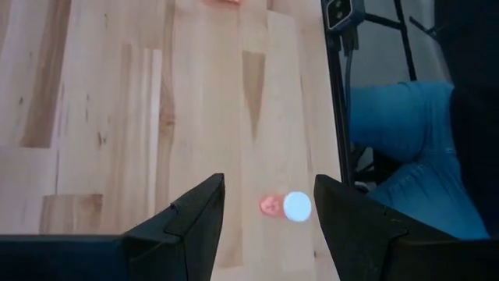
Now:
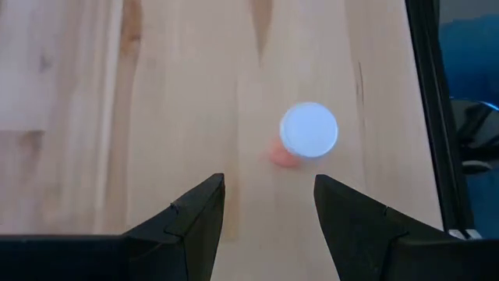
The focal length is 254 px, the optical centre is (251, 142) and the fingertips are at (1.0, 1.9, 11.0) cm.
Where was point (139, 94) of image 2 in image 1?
[175, 167]
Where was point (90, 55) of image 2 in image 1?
[137, 135]
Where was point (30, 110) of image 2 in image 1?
[90, 177]
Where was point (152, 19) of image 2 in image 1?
[182, 109]
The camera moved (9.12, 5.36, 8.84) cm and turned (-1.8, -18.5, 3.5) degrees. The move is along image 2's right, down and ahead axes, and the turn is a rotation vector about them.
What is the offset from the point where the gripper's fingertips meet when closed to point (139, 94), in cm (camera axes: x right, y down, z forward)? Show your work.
Match in image 1: (175, 167)
Lens distortion: small
With the camera's turn undone = (175, 167) rotated by (1.8, 18.5, -3.5) degrees = (261, 160)
Disparity in x = 261 - 139 = 122 px
Pixels from centre = 261 - 251 = 10 px
Depth = (focal length * move right - pixels from centre * move ahead) / disparity = (254 * 9.12 - 10 * 8.84) / 122 = (2316.48 - 88.4) / 122 = 2228.08 / 122 = 18.3 cm
Right of the camera = (x - centre x) * depth / focal length = (139 - 251) * 18.3 / 254 = -8.1 cm
Down from the camera = (y - centre y) * depth / focal length = (94 - 142) * 18.3 / 254 = -3.5 cm
From the fingertips = (right, down, depth) - fingertips = (-8.1, -3.5, 18.3) - (1.0, 1.9, 11.0) = (-9.1, -5.4, 7.3) cm
Between the fingers? no
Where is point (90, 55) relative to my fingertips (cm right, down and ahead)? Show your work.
Match in image 1: (137, 135)
Lens distortion: small
With the camera's turn undone = (137, 135) rotated by (1.8, 18.5, -3.5) degrees = (225, 132)
Disparity in x = 225 - 90 = 135 px
Pixels from centre = 225 - 251 = -26 px
Depth = (focal length * move right - pixels from centre * move ahead) / disparity = (254 * 9.12 - (-26) * 8.84) / 135 = (2316.48 - (-229.84)) / 135 = 2546.32 / 135 = 18.9 cm
Right of the camera: about -12.1 cm
Down from the camera: about -6.6 cm
From the fingertips = (right, down, depth) - fingertips = (-12.1, -6.6, 18.9) - (1.0, 1.9, 11.0) = (-13.1, -8.5, 7.9) cm
Between the fingers? no
